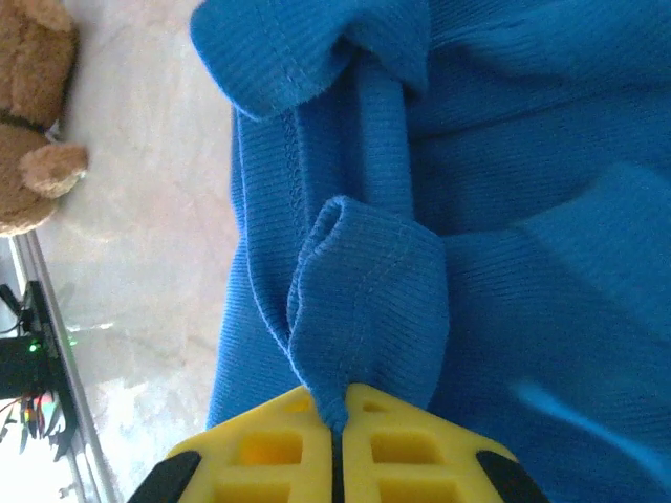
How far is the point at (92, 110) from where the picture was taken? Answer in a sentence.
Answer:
It's about 371 mm away.
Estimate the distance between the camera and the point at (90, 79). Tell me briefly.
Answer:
Approximately 378 mm.
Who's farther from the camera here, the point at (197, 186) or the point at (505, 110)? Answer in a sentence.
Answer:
The point at (197, 186) is the farther one.
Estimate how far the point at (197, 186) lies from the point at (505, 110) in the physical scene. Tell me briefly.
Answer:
182 mm or so.
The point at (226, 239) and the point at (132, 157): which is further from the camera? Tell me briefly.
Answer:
Looks like the point at (132, 157).
